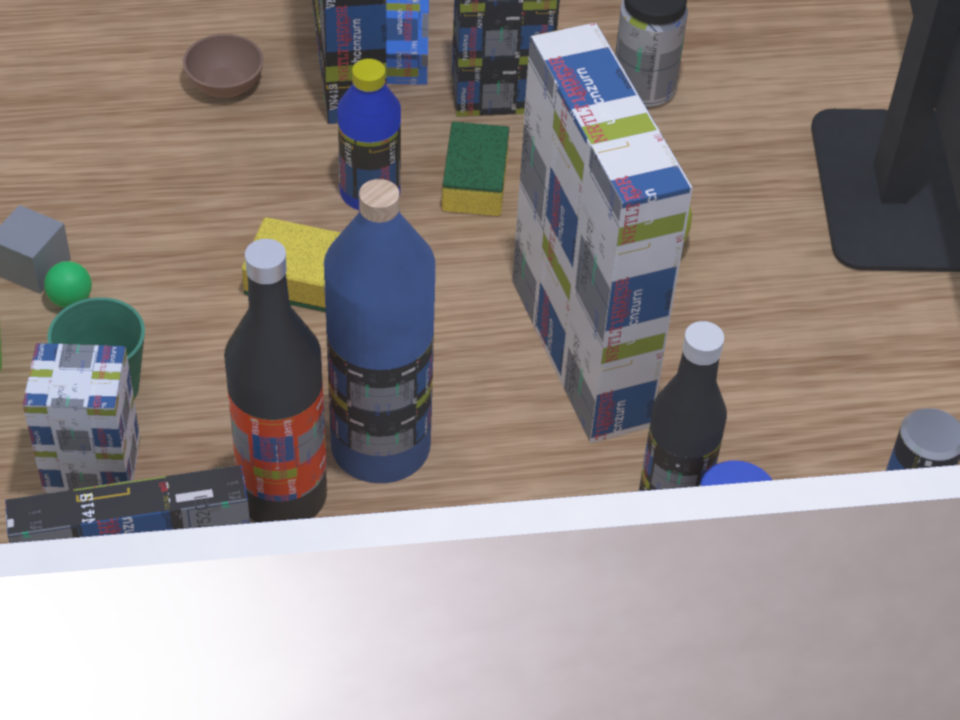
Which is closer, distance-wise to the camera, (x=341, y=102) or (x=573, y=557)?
(x=573, y=557)

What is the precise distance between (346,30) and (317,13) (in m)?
0.117

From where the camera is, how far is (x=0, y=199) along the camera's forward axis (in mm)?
1852

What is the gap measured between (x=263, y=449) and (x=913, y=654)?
61.1cm

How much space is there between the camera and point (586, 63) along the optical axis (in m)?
1.555

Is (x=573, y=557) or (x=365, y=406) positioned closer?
(x=573, y=557)

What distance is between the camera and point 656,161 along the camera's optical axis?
58.47 inches

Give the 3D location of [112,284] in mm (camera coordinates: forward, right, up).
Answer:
(1787, -344, 71)

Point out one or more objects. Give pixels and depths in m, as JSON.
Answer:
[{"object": "bottle", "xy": [687, 416], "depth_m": 1.509}]

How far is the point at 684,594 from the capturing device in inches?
40.29

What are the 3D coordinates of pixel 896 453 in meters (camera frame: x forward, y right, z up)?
(1.557, 0.339, -0.076)

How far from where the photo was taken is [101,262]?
180.4 centimetres

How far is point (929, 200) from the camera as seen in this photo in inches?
74.13

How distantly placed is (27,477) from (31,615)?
0.702 meters

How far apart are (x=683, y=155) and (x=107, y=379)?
2.189ft

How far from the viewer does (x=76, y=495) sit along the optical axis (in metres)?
1.518

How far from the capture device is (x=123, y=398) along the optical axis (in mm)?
1577

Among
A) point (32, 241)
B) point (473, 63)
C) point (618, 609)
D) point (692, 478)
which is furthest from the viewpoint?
point (473, 63)
